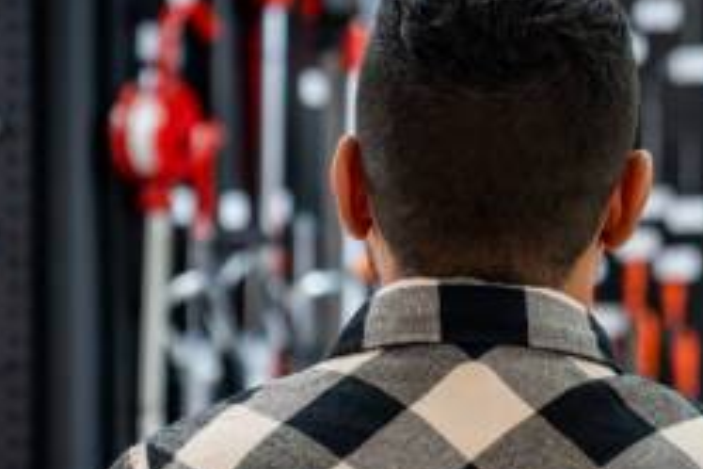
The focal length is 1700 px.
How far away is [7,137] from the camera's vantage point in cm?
334

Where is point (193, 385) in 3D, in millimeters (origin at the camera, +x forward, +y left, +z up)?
(3600, 333, -319)

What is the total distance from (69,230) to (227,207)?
62 centimetres

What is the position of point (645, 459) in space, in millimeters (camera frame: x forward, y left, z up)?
(1215, -212, -162)

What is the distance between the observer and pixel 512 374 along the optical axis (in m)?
1.24

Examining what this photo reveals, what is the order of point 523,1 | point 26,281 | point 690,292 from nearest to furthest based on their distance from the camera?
point 523,1
point 26,281
point 690,292

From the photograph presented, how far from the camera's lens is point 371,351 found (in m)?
1.28

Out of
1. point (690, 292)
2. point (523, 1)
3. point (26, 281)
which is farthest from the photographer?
point (690, 292)

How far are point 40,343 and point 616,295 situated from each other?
71.2 inches

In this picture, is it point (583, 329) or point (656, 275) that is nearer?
point (583, 329)

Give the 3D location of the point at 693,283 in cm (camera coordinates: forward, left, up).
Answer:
(449, -91, -13)

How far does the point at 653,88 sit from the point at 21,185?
6.31ft

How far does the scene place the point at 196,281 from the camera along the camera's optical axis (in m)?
3.60

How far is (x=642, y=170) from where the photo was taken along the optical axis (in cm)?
135

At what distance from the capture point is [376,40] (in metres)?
1.30

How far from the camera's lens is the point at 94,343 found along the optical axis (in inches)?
133

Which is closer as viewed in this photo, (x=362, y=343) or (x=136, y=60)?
(x=362, y=343)

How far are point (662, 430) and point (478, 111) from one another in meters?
0.27

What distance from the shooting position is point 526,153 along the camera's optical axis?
1252 mm

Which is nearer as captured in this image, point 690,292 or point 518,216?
point 518,216

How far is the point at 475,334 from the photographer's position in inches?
49.4

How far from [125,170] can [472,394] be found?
2.22m

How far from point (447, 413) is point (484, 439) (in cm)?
3
